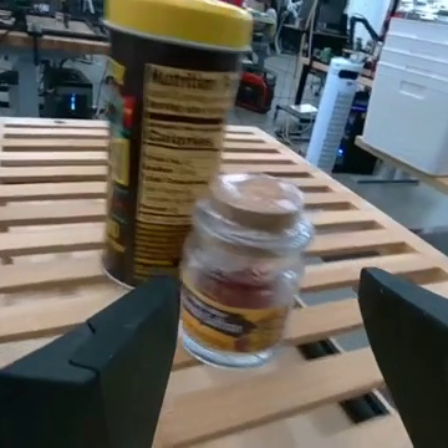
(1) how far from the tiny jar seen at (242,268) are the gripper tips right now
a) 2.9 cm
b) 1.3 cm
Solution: b) 1.3 cm
